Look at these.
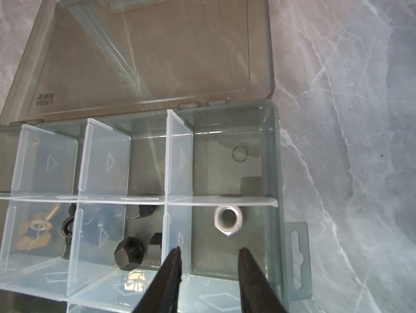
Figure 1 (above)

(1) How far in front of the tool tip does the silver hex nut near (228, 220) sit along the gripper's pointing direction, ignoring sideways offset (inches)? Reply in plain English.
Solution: Estimated 2.3 in.
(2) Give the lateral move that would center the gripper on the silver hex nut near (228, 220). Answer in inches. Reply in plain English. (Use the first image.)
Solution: My estimate is 0.8 in right.
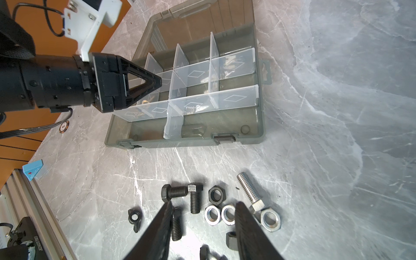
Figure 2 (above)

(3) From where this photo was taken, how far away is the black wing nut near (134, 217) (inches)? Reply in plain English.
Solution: 10.5 in.
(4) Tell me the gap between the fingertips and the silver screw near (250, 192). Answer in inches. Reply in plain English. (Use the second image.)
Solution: The fingertips are 5.0 in from the silver screw near (250, 192).
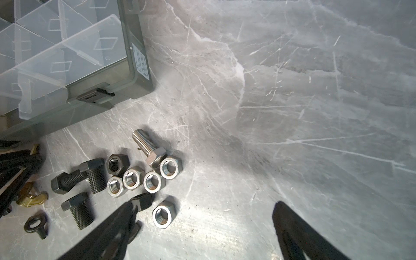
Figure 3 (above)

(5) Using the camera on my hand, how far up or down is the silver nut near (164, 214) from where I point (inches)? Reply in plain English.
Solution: 3.2 in down in the wrist view.
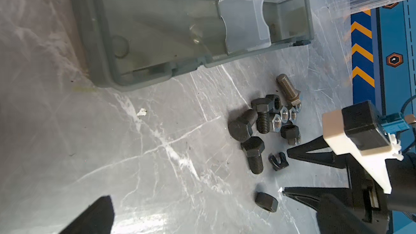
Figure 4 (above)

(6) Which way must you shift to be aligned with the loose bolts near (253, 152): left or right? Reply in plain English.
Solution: Right, judging by the image.
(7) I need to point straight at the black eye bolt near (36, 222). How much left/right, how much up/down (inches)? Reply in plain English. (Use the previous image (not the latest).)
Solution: Translate 9.8 in left and 5.3 in down.
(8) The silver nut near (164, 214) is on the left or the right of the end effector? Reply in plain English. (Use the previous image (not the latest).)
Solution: Left, that's it.
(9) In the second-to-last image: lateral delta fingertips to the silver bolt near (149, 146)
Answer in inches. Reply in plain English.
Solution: Approximately 2.5 in left.
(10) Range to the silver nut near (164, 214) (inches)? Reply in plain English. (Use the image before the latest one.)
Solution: Estimated at 6.9 in.
